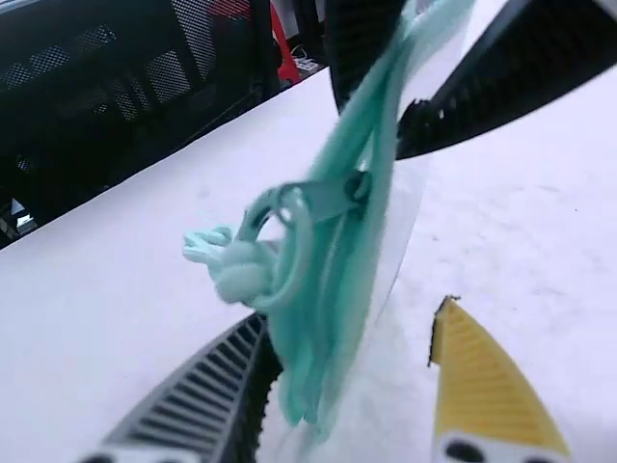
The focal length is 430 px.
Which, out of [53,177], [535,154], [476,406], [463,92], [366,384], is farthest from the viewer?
[53,177]

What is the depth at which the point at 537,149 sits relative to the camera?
15.64 inches

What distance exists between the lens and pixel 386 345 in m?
0.295

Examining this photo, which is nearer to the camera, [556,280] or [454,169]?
[556,280]

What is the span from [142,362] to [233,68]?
0.479 meters

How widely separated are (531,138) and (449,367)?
1.225 feet

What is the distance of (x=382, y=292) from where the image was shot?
32.2 cm

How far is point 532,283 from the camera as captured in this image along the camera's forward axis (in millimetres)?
302

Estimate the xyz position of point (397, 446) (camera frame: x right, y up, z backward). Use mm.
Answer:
(51, -123, -249)

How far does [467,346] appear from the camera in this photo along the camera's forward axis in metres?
0.105

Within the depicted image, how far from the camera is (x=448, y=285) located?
0.317m

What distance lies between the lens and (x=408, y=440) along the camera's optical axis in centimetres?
25.0

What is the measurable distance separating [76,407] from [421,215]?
30.6 centimetres

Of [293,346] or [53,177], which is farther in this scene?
[53,177]

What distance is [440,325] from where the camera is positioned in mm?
116

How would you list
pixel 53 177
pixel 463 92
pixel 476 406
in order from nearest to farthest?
pixel 476 406 → pixel 463 92 → pixel 53 177

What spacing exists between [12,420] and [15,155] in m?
0.356

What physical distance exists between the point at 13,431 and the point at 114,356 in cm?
8.4

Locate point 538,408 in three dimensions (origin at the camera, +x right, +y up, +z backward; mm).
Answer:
(44, -34, -83)

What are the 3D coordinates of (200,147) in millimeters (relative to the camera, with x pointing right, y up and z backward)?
(-130, 101, -526)

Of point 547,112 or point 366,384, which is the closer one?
point 366,384

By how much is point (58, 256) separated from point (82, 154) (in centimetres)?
20.9

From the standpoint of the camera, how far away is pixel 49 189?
608mm
